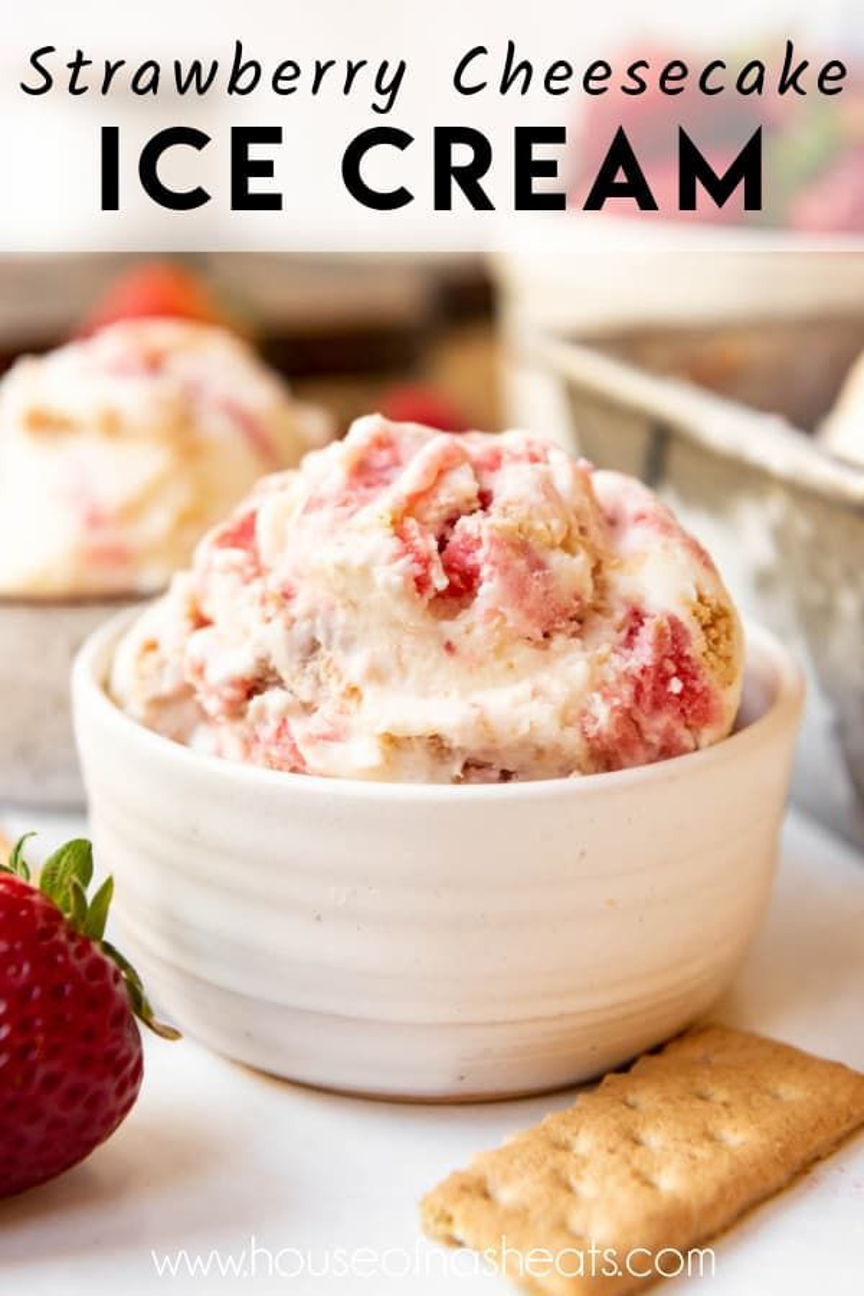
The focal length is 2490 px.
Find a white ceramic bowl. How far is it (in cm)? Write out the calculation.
Location: (437, 900)
Edges: (120, 900), (765, 900)
Span in pixels = 765 − 120 = 645 px
Real span ≈ 8.9 cm
Depth = focal length × real span / span in pixels = 2490 × 8.9 / 645 = 34.4 cm
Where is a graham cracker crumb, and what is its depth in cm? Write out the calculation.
Location: (717, 637)
Edges: (703, 591), (727, 687)
Span in pixels = √((727 − 703)² + (687 − 591)²) = 99 px
Real span ≈ 1.4 cm
Depth = focal length × real span / span in pixels = 2490 × 1.4 / 99 = 35.2 cm
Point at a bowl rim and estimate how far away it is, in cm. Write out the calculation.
Location: (445, 792)
Edges: (77, 735), (797, 723)
Span in pixels = √((797 − 77)² + (735 − 723)²) = 720 px
Real span ≈ 10.2 cm
Depth = focal length × real span / span in pixels = 2490 × 10.2 / 720 = 35.3 cm
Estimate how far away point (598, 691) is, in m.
0.342
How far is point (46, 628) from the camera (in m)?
0.439
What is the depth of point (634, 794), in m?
0.337
